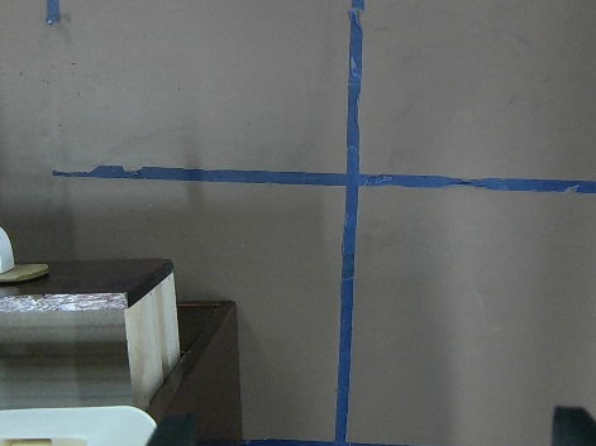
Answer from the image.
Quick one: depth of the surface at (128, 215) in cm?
50.4

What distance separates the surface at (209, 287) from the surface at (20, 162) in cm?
18.9

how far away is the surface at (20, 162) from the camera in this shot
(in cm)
50.3

